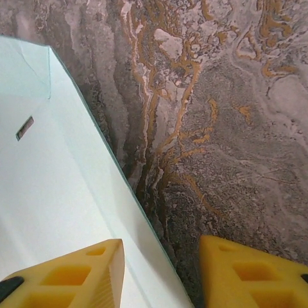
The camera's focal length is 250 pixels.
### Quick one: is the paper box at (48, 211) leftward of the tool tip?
Yes

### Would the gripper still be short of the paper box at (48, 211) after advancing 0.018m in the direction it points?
Yes

